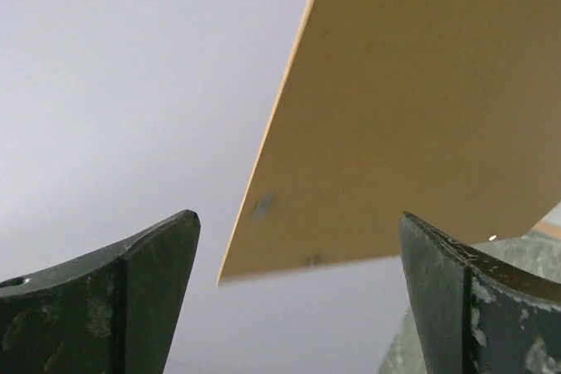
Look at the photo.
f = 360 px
Estimate how far the brown backing board at column 474, row 82 sits to the left or right of the gripper tips. Measure in centimetres. No need to be exact. Answer: 10 centimeters right
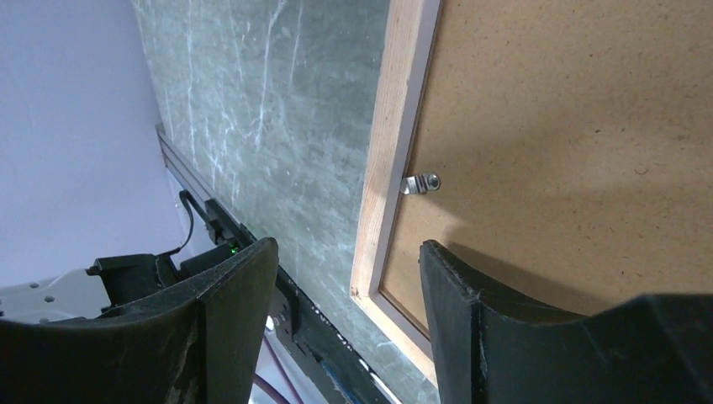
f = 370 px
Estimate how far the plain brown fibreboard backing board at column 562, row 140 sits to the left or right of the gripper tips. Measure in centimetres. No need to be exact. Answer: 6 centimeters right
